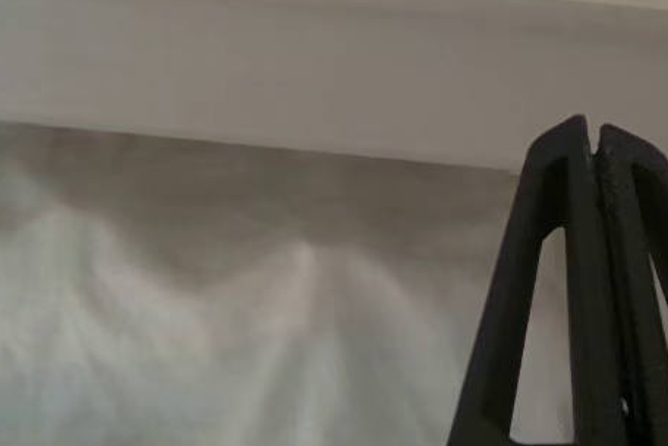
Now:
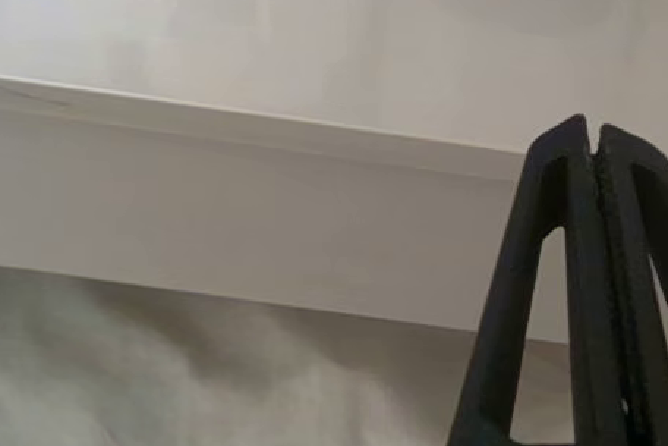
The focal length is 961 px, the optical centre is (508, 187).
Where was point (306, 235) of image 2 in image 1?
out of view
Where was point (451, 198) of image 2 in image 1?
out of view
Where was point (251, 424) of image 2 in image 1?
[2, 265]
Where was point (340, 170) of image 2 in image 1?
out of view
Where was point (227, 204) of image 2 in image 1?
out of view
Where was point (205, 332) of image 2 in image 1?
out of view
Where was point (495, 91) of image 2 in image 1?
out of view
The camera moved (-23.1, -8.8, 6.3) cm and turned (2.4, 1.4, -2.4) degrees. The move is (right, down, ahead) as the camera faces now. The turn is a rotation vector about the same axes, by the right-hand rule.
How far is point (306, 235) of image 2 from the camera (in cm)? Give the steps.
Match in image 1: out of view, so can't triangulate
Depth by eye ≈ 41.2 cm
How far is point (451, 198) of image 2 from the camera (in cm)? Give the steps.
Match in image 1: out of view, so can't triangulate
Depth by eye ≈ 39.3 cm
